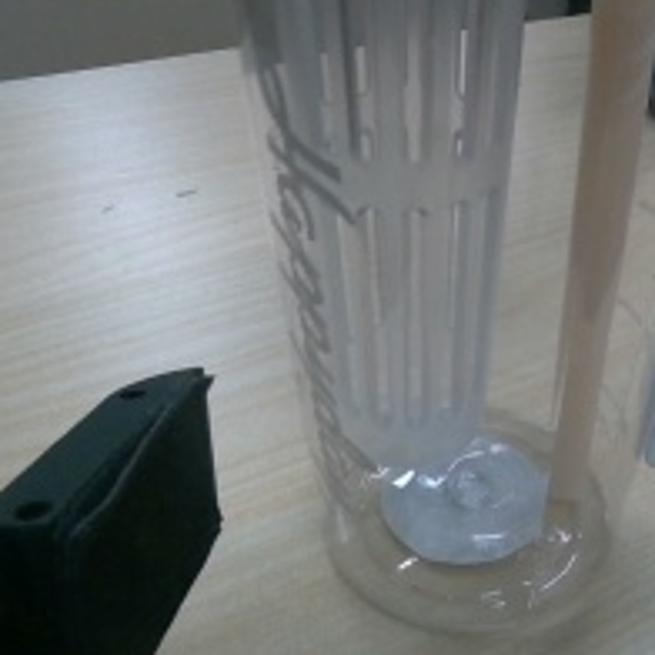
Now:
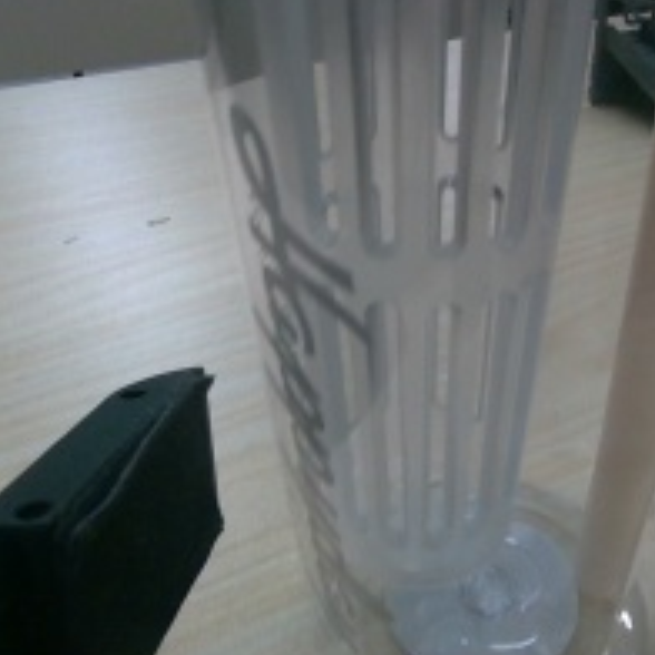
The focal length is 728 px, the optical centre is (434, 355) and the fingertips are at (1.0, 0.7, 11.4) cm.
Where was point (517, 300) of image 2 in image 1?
[474, 207]
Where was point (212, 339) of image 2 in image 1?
[234, 291]
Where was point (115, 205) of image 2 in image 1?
[149, 178]
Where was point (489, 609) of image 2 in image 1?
[469, 505]
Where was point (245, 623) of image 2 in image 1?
[262, 515]
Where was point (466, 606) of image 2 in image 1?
[449, 502]
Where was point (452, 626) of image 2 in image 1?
[437, 517]
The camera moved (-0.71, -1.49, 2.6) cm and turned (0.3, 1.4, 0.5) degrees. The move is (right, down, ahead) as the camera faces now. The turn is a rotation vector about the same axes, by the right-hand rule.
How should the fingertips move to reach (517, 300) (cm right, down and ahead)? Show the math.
Same point in image 1: (474, 207)
Lens distortion: small
With the camera's turn undone = (474, 207) rotated by (-0.3, -1.4, -0.5) degrees = (455, 211)
Parallax in y = 211 - 300 = -89 px
Pixels from centre = 211 - 355 = -144 px
Depth = (focal length * move down - pixels from centre * move ahead) / parallax = (728 * (-1.49) - (-144) * 2.6) / (-89) = (-1084.72 - (-374.4)) / (-89) = -710.32 / (-89) = 8.0 cm
Right of the camera = (x - centre x) * depth / focal length = (517 - 434) * 8.0 / 728 = 0.9 cm
Down from the camera = (y - centre y) * depth / focal length = (300 - 355) * 8.0 / 728 = -0.6 cm
From the fingertips = (right, down, depth) - fingertips = (0.9, -0.6, 8.0) - (1.0, 0.7, 11.4) = (-0.1, -1.3, -3.4) cm
If I closed now, would that point be between the fingertips? no
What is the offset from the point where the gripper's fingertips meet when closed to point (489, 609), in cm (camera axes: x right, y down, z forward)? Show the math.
Same point in image 1: (469, 505)
Lens distortion: small
With the camera's turn undone = (469, 505) rotated by (-0.3, -1.4, -0.5) degrees = (453, 509)
Parallax in y = 509 - 609 = -100 px
Pixels from centre = 509 - 355 = 154 px
Depth = (focal length * move down - pixels from centre * move ahead) / parallax = (728 * (-1.49) - 154 * 2.6) / (-100) = (-1084.72 - 400.4) / (-100) = -1485.12 / (-100) = 14.9 cm
Right of the camera = (x - centre x) * depth / focal length = (489 - 434) * 14.9 / 728 = 1.1 cm
Down from the camera = (y - centre y) * depth / focal length = (609 - 355) * 14.9 / 728 = 5.2 cm
From the fingertips = (right, down, depth) - fingertips = (1.1, 5.2, 14.9) - (1.0, 0.7, 11.4) = (0.1, 4.5, 3.5) cm
If I closed now, would that point be between the fingertips? no
